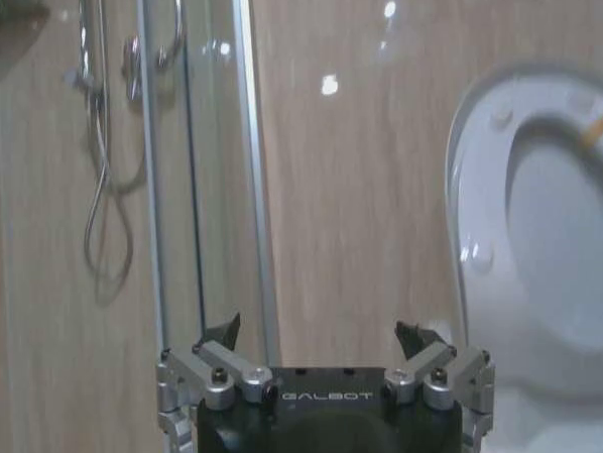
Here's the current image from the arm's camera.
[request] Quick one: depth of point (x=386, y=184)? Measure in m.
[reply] About 0.918 metres.
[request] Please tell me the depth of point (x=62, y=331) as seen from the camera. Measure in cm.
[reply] It's roughly 99.4 centimetres from the lens.
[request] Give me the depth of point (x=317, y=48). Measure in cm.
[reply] Maybe 96.8 centimetres.
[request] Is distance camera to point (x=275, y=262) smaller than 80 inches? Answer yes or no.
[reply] yes
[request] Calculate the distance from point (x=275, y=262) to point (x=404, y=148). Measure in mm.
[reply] Best guess: 436 millimetres.
